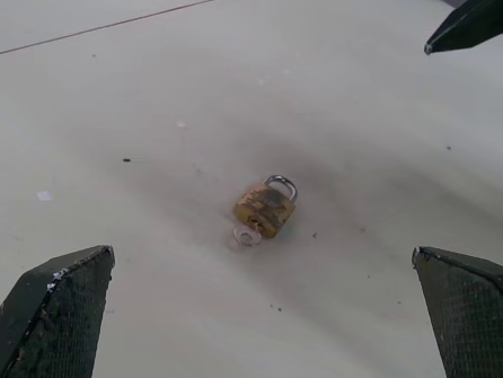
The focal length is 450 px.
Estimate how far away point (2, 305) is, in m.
0.068
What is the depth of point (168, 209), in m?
0.202
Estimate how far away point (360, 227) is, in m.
0.231
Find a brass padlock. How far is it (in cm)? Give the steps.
Pixel: (264, 208)
Edges: (250, 190), (288, 218)
Size in pixels = sqrt((288 - 250)^2 + (218 - 190)^2) = 47 px
True size ≈ 2.2 cm
Depth = focal length * true size / size in pixels = 450 * 2.2 / 47 = 21.1 cm
